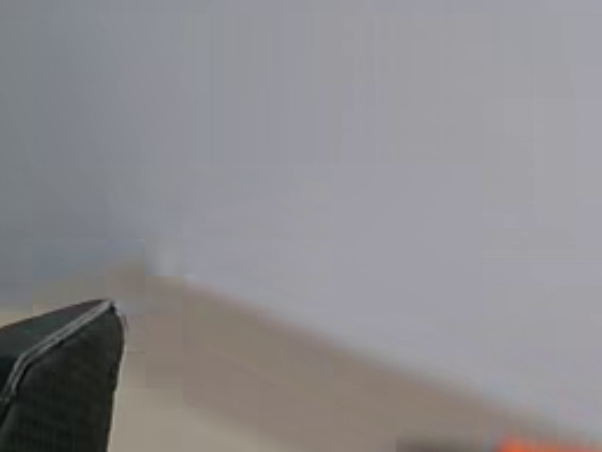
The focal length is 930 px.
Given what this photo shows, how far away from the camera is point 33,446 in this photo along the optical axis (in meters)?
0.073

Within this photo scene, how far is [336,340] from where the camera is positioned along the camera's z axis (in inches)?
31.68

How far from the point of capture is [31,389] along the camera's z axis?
74 mm

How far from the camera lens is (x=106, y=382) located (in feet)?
0.318
